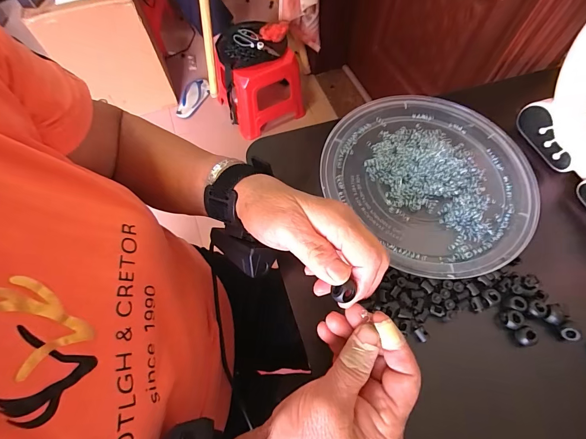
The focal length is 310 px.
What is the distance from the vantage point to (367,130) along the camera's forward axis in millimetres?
400

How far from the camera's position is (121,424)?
7.63 inches

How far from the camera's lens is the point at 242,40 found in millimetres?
1196

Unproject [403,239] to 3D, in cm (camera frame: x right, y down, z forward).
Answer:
(11.8, 2.2, 33.5)

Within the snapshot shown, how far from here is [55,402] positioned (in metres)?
0.164

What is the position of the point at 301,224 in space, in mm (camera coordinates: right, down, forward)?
(6, 3, 210)

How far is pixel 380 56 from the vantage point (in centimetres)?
127.9

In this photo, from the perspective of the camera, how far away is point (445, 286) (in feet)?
1.002

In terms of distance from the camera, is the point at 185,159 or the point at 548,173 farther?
the point at 548,173

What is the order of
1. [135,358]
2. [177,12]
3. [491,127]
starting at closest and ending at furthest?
1. [135,358]
2. [491,127]
3. [177,12]

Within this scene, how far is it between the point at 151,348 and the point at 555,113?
48.3 centimetres

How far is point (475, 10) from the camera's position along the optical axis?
0.810 metres

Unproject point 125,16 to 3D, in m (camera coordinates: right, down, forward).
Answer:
(-0.577, -0.703, 1.083)

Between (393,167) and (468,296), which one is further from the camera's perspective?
(393,167)

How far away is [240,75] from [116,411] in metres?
1.155

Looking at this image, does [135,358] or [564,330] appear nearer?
[135,358]

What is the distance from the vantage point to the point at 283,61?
117.3cm

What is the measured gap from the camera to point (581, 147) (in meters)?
0.351

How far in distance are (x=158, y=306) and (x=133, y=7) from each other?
47.45 inches

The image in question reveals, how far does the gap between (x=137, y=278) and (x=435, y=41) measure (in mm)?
1120

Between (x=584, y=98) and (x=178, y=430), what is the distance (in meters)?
0.492

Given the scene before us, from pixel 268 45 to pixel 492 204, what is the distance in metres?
1.126

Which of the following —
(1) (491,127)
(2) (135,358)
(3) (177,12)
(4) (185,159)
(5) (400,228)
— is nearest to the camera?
(2) (135,358)
